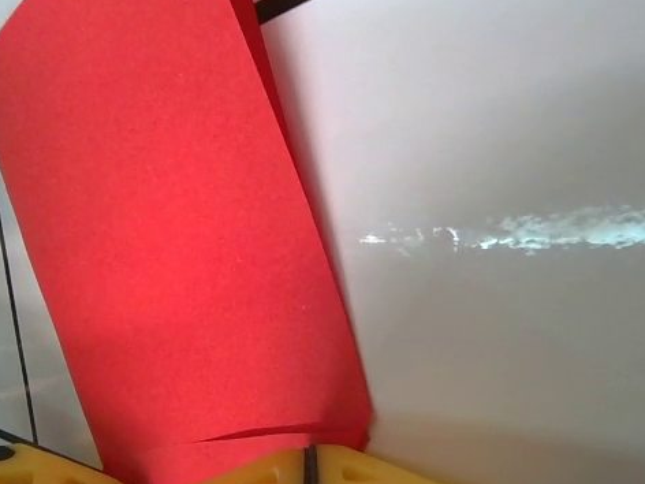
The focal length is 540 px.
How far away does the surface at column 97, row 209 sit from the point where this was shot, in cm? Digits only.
12.4
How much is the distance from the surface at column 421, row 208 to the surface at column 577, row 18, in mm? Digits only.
29
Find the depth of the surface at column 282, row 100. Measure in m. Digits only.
0.092
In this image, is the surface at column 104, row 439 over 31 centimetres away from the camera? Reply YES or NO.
NO
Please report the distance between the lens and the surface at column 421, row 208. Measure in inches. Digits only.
3.1
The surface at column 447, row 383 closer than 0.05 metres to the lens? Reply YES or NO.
NO
